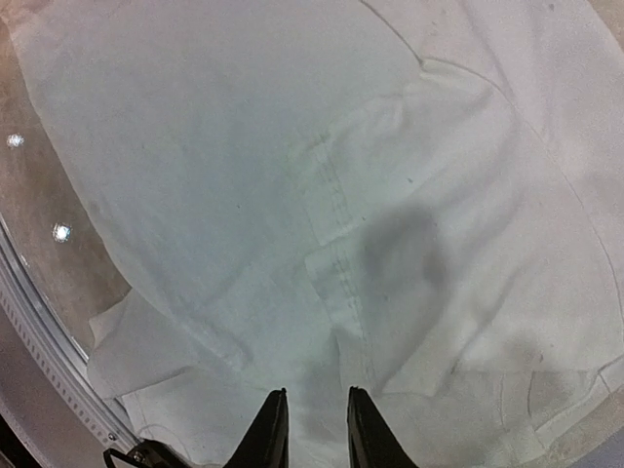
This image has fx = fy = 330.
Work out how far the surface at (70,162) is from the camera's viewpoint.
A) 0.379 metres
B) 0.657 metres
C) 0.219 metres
C
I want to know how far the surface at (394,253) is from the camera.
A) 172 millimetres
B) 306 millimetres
A
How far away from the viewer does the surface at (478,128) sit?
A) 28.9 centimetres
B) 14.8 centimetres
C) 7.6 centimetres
B
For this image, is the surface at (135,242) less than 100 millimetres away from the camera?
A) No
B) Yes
A
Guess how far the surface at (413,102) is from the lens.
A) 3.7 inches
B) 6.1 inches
B
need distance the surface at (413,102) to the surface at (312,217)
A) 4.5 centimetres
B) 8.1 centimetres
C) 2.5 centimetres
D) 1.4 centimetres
B
